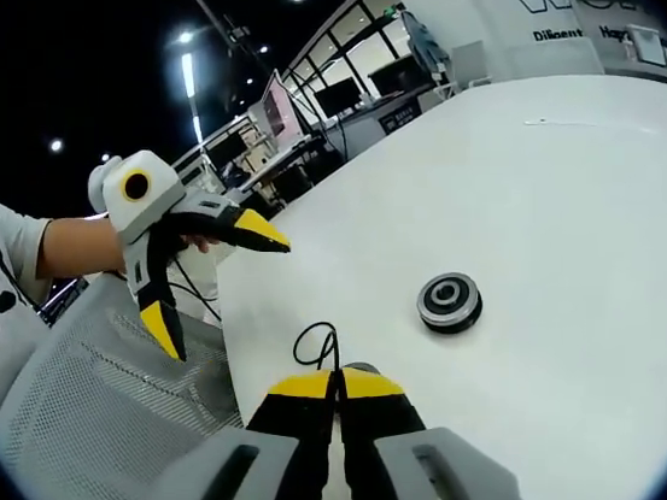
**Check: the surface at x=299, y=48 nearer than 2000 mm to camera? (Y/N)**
N

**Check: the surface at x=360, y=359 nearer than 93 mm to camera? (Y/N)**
N

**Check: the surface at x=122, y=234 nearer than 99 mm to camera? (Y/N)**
N

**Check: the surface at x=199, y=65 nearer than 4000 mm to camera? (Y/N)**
Y

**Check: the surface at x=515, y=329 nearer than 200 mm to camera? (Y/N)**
Y

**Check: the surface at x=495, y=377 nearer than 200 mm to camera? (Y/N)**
Y

